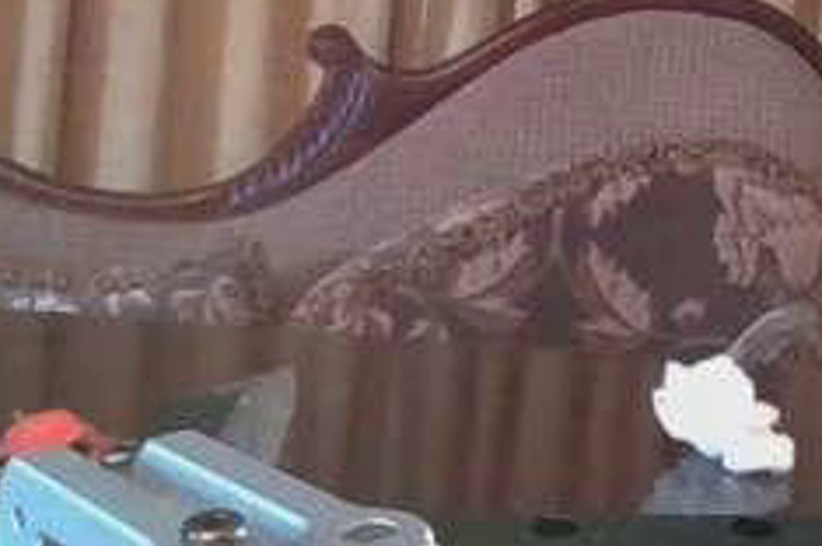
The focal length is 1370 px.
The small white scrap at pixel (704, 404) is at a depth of 62.9 centimeters.
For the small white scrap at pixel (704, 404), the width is 4.0 centimeters.
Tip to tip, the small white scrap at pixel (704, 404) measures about 6.6 centimeters.
